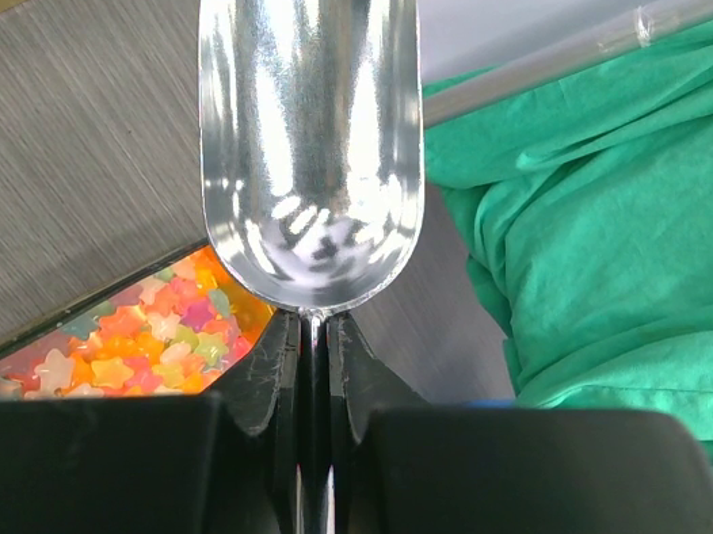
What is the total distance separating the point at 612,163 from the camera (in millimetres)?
397

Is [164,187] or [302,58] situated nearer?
[302,58]

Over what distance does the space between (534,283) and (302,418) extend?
301 mm

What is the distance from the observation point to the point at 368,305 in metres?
0.486

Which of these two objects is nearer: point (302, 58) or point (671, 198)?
point (302, 58)

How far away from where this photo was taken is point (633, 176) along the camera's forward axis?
37.7 cm

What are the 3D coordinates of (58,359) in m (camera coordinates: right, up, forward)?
(-0.147, -0.046, 0.253)

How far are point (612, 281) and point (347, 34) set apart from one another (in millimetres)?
290

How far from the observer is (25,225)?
0.874ft

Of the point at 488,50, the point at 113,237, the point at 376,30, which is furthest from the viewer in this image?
the point at 488,50

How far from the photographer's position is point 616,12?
0.492m

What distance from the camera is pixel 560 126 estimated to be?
41.3cm

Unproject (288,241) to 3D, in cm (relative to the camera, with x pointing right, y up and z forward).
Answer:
(-1.9, 0.7, 14.3)

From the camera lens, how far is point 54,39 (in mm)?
297

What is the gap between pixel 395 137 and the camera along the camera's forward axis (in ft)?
0.461

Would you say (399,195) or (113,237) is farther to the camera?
(113,237)

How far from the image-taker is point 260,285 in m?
0.138

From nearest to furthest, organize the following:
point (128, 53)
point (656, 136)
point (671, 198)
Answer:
point (128, 53)
point (671, 198)
point (656, 136)

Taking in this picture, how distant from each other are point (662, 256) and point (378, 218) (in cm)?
28.3

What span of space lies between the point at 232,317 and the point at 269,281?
0.216 m

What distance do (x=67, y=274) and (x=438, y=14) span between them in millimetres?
454

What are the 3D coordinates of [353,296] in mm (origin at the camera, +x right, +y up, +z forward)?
(-1, -7, 136)

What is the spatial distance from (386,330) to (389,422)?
1.524 ft
